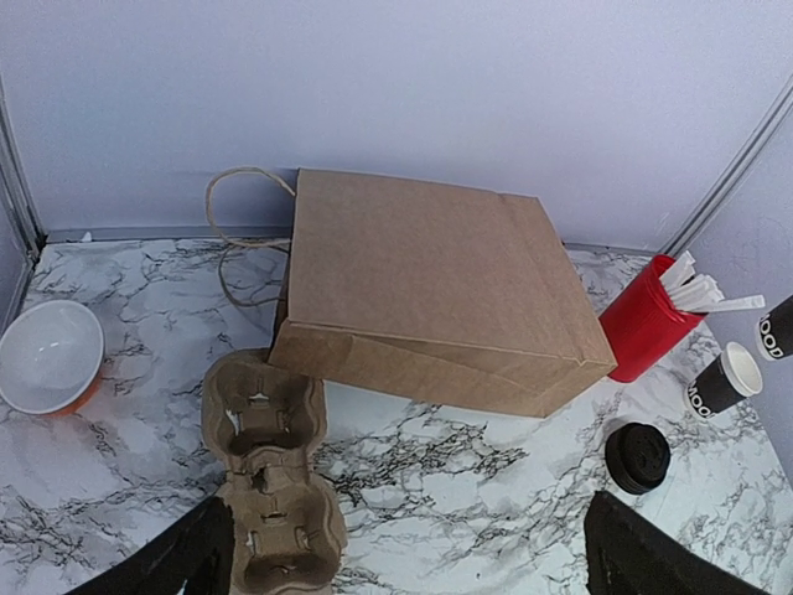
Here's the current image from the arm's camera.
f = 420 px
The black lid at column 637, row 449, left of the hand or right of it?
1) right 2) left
1
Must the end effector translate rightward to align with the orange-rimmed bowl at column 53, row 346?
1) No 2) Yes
1
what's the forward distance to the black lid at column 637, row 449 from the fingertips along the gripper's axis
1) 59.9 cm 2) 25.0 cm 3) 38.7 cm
2
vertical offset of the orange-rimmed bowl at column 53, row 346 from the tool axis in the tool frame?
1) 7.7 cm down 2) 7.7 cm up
1
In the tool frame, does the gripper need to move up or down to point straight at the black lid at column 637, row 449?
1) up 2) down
2
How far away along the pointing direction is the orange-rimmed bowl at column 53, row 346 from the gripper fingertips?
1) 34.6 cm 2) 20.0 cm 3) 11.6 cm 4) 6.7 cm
2
